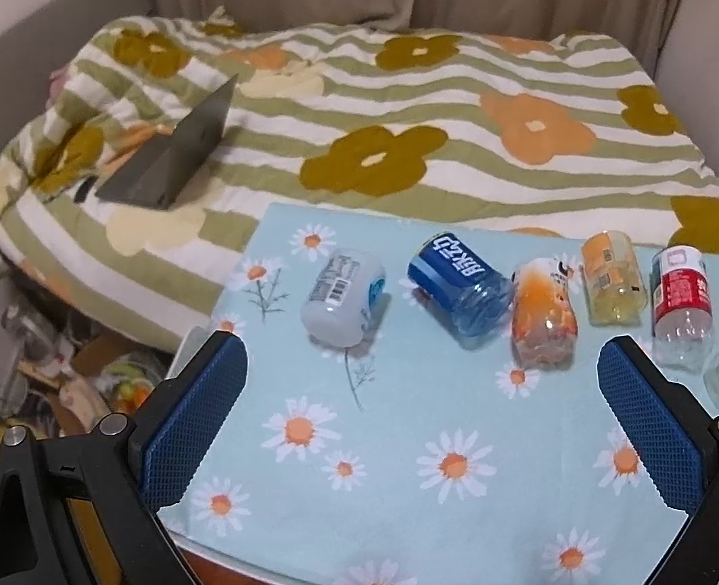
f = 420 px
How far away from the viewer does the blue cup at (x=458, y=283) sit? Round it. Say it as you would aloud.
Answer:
Fourteen inches.
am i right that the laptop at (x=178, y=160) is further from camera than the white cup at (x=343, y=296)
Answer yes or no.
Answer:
Yes.
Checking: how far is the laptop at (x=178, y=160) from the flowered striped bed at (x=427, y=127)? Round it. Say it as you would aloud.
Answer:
Twenty-one inches.
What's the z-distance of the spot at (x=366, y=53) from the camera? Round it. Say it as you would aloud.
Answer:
Forty-five inches.
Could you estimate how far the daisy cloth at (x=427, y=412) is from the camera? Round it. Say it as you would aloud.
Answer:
Fourteen inches.
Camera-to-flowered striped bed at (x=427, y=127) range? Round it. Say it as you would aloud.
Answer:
Thirty-three inches.
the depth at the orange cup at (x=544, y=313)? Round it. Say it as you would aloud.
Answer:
Thirteen inches.
